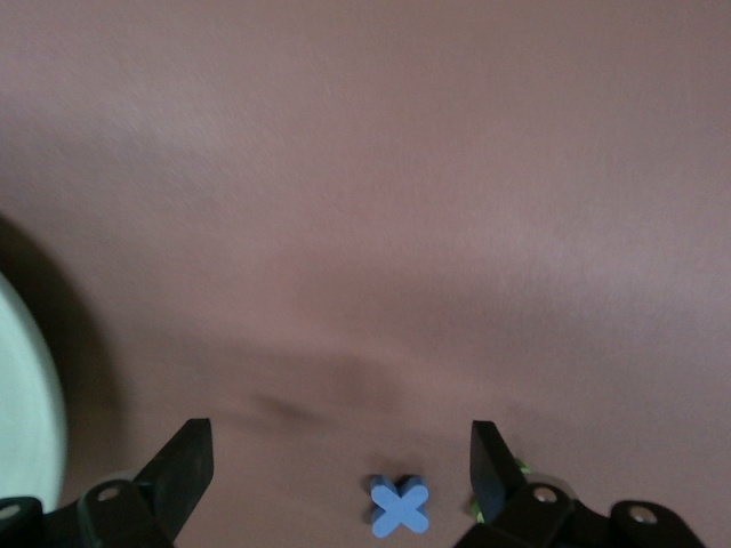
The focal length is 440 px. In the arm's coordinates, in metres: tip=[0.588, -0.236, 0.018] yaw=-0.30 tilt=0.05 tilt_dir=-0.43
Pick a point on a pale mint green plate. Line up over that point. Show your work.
Pale mint green plate: at (34, 416)
Spot straight below the gripper: (341, 419)
Offset right in the image ≈ -0.105 m
Offset up in the image ≈ 0.018 m
Image right, in the arm's axes = (cos(yaw), sin(yaw)) = (cos(-0.30), sin(-0.30)) = (0.955, -0.296)
Image up, in the arm's axes = (-sin(yaw), cos(yaw)) = (0.296, 0.955)
Move = offset right × image right + offset up × image up = -0.105 × (0.955, -0.296) + 0.018 × (0.296, 0.955) = (-0.095, 0.048) m
Goal = tip + move = (0.588, -0.236) + (-0.095, 0.048) = (0.493, -0.188) m
Length of the move = √((-0.095)² + 0.048²) = 0.106 m
Already lined up (within 0.02 m)? 0.106 ≥ 0.02, so no
